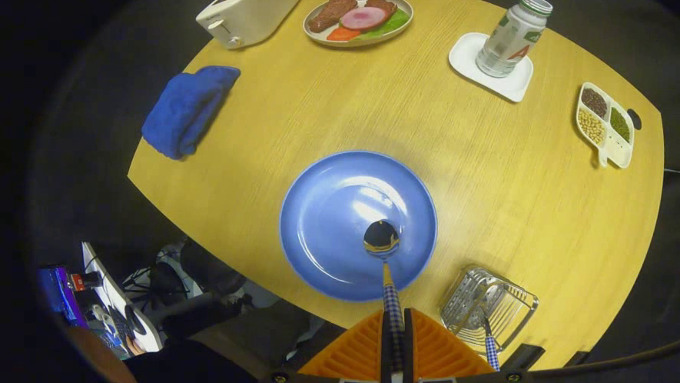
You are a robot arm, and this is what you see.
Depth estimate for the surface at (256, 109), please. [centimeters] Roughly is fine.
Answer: 39
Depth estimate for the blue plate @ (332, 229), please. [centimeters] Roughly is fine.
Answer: 34
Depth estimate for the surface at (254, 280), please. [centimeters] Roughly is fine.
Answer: 36
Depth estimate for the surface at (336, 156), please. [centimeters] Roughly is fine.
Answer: 32
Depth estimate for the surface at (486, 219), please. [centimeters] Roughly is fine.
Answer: 30
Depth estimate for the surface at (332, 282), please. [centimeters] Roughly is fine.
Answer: 32
